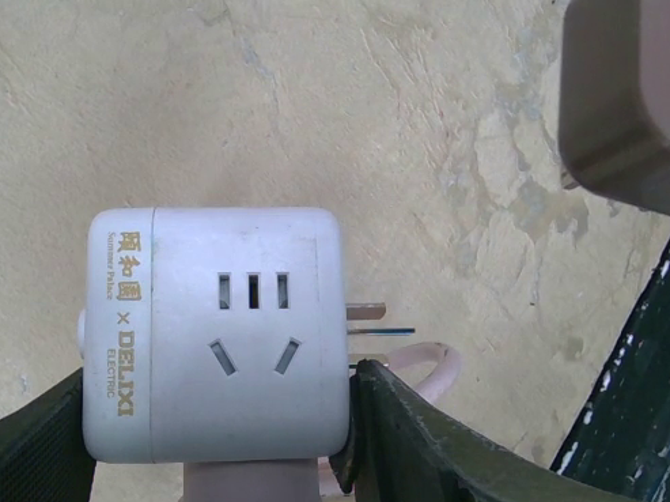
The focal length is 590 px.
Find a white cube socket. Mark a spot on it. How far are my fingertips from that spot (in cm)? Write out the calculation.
Where the fingertips would meet: at (235, 370), depth ≈ 14.8 cm
White cube socket: at (212, 336), depth ≈ 12.2 cm
Forward = object depth − fingertip depth = 12.2 − 14.8 = -2.6 cm
Right of the fingertips ≈ -0.3 cm
Down from the fingertips ≈ -1.1 cm
Total distance = √(forward² + right² + down²) = √((-2.6)² + (-0.3)² + (-1.1)²) = 2.8 cm
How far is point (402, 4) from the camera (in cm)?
25.2
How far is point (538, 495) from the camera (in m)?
0.069
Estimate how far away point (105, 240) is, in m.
0.125
